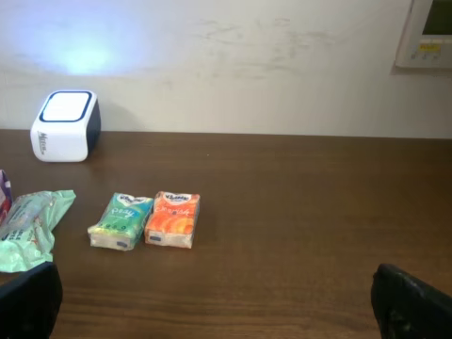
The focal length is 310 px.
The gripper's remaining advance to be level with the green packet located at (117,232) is 19 cm.
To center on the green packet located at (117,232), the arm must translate left.
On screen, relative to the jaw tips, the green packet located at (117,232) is higher.
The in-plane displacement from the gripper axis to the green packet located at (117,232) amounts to 10 cm left and 12 cm down.
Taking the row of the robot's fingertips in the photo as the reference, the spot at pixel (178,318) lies below it.
